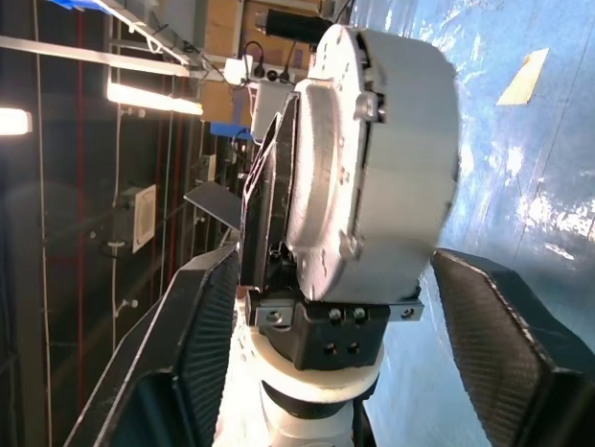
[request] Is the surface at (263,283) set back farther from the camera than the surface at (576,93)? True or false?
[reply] False.
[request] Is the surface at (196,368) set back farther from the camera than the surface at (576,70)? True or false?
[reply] False.
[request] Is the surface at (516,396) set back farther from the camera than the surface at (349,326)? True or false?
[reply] False.
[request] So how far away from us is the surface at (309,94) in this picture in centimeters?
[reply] 9.7cm.
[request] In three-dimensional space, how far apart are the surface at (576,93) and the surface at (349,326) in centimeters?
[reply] 12.5cm.
